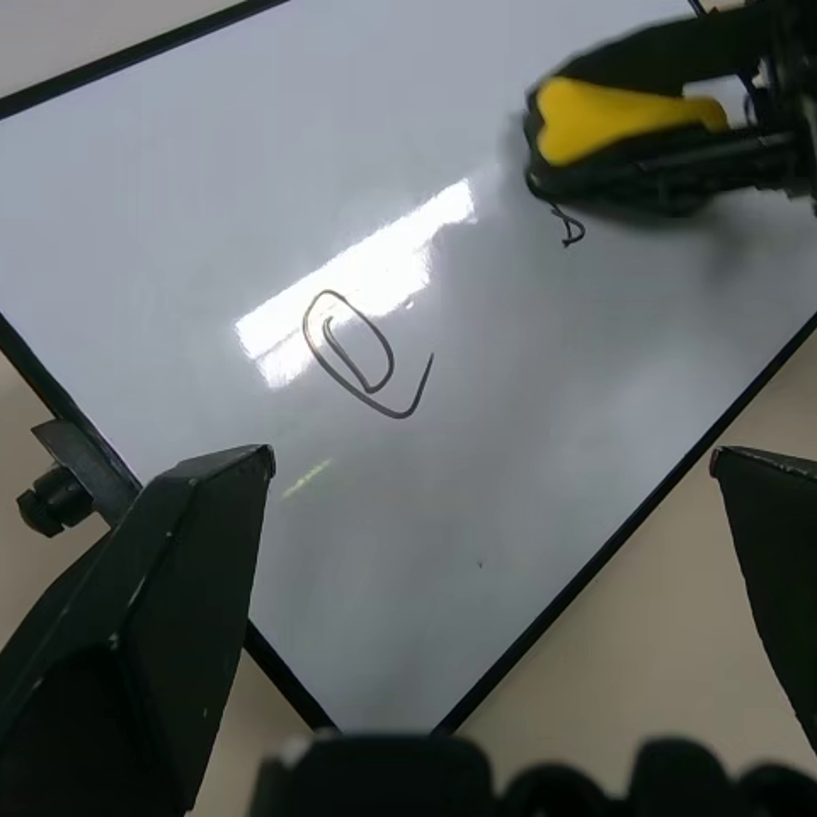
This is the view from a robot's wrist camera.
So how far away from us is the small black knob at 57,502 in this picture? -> 13.6 centimetres
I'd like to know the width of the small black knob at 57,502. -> 1.3 centimetres
